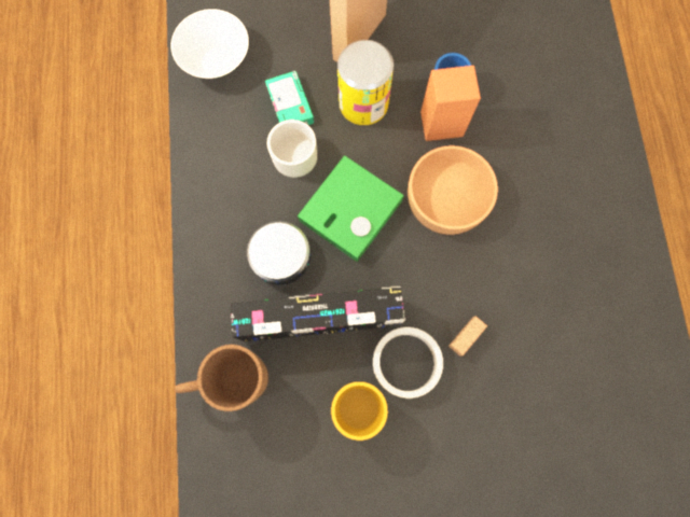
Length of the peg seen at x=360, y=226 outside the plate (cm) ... 0.6
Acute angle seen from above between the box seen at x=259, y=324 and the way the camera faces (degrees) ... 87
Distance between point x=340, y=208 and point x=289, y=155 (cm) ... 11.9
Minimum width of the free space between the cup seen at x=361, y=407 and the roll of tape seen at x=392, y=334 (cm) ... 1.2
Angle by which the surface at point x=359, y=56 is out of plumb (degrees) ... 90
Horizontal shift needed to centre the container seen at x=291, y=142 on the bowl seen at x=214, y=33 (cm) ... 19.9
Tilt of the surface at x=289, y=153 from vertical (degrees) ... 90
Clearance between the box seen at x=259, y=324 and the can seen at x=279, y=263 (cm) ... 3.0
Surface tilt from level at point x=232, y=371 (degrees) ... 1
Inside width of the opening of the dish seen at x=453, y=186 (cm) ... 11.5
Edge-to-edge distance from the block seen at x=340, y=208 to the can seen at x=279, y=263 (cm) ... 1.4
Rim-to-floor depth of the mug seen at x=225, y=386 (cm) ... 8.5
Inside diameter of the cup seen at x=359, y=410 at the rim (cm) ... 6.0
